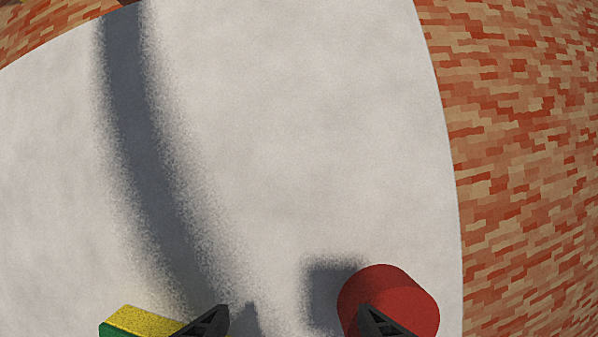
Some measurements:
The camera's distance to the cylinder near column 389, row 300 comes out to 144 mm.
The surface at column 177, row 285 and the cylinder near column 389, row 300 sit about 138 mm from each other.
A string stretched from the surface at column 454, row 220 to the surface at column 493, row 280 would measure 941 mm.
